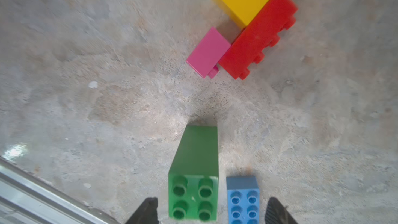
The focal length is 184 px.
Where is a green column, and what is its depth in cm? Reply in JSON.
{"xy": [195, 154], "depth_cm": 13.6}
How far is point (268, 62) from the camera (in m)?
0.171
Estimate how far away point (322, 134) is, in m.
0.185
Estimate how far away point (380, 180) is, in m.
0.195
